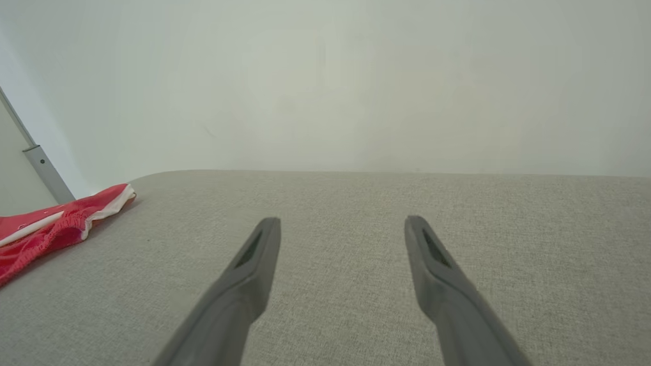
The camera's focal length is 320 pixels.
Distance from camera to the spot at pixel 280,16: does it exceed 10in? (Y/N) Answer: Y.
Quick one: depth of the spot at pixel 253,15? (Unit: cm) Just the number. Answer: 52.2
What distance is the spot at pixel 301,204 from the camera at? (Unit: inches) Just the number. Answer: 12.4
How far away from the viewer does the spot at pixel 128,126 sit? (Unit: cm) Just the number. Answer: 78.8
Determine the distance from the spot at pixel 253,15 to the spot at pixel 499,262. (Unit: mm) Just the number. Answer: 515
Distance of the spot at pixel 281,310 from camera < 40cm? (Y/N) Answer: Y.
